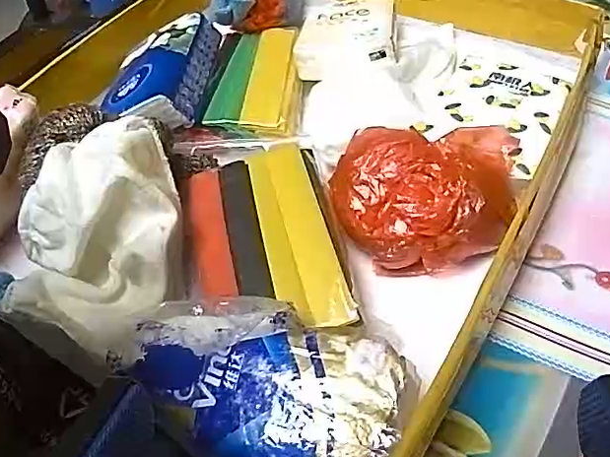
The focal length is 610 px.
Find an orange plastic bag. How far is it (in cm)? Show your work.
Position in the image: (424, 207)
Endpoints: (423, 137), (423, 272)
Size in pixels = 272 - 137 = 135 px
Actual size ~ 4.8 cm
Distance = focal length * actual size / size in pixels = 610 * 4.8 / 135 = 21.7 cm
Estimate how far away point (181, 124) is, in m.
0.25
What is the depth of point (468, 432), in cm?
18.1
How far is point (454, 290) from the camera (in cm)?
21.3
